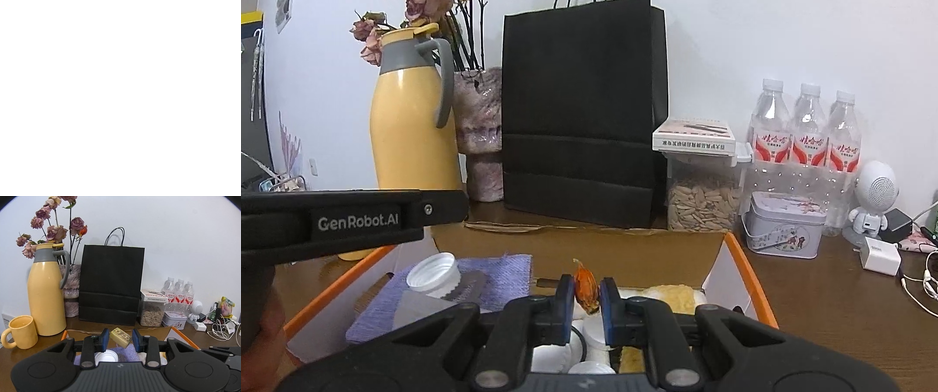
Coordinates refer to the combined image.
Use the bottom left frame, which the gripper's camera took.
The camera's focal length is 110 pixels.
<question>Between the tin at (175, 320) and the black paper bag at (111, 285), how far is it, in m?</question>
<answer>0.314 m</answer>
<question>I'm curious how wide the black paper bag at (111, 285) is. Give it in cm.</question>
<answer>25.0 cm</answer>
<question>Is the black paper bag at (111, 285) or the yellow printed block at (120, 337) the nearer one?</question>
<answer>The yellow printed block</answer>
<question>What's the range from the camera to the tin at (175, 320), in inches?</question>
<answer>17.7 in</answer>
